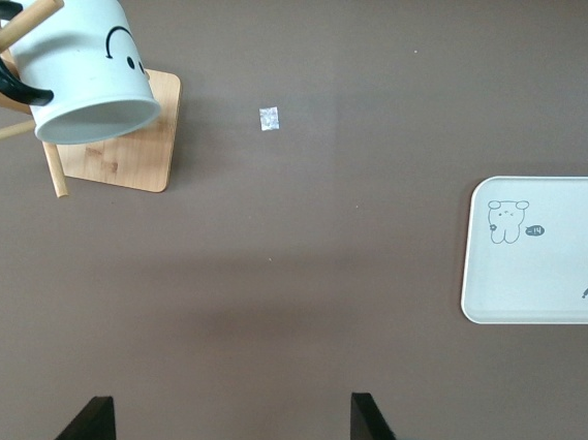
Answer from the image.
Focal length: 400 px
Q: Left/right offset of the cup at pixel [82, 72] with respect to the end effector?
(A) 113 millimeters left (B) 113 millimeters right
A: A
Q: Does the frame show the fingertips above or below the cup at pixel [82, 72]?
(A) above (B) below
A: B
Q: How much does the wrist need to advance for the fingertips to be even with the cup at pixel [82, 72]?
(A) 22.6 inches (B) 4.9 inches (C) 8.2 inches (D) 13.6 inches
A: B
